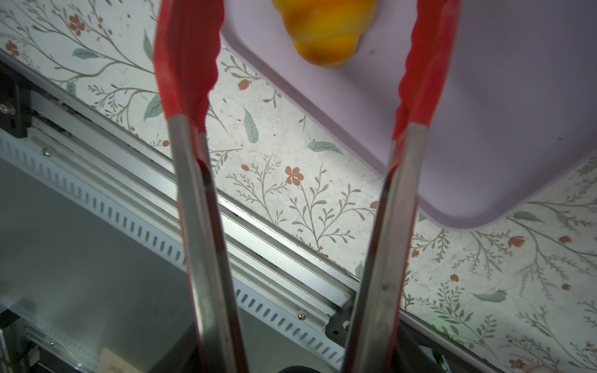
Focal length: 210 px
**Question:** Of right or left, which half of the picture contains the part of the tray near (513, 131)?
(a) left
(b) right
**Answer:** (b)

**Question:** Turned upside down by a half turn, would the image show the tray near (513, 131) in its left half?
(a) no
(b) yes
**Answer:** (b)

